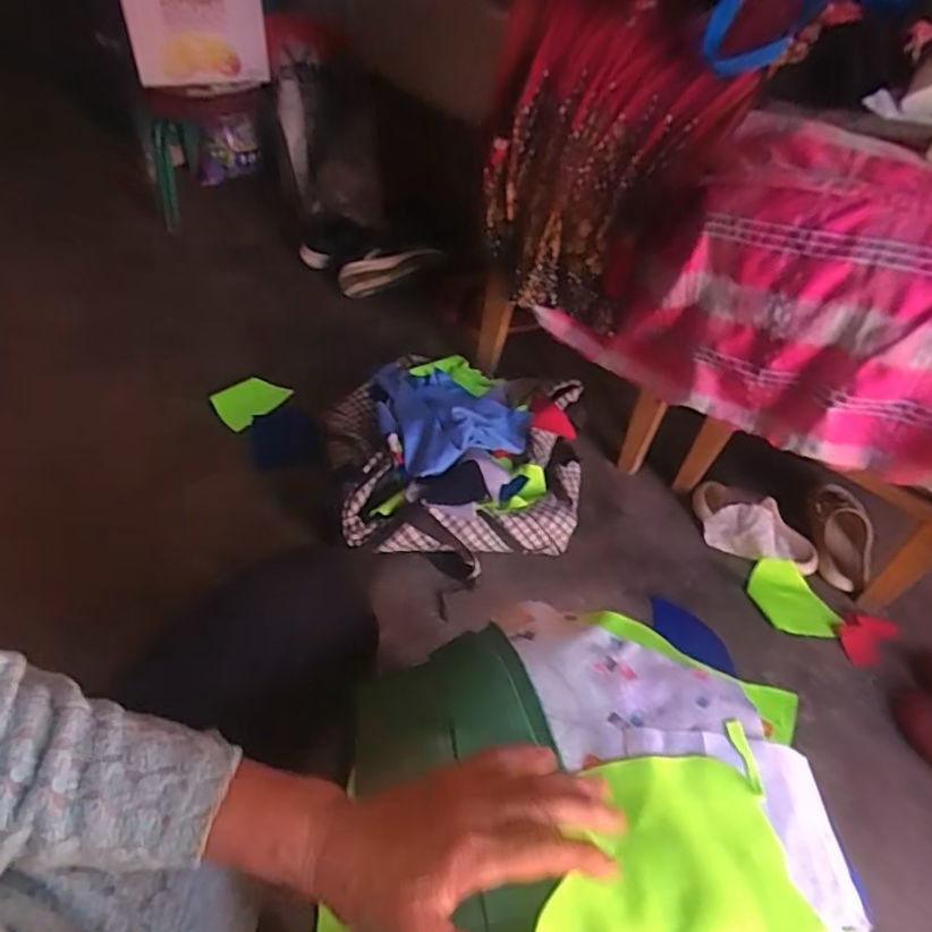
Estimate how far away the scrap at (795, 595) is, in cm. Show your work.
Edges: (759, 559), (827, 639)
Real size: about 18.0 cm
Apparent size = sqrt((827 - 759)^2 + (639 - 559)^2) = 105 px
Focal length: about 650 px
Distance from the camera = focal length * real size / apparent size = 650 * 18.0 / 105 = 111.4 cm
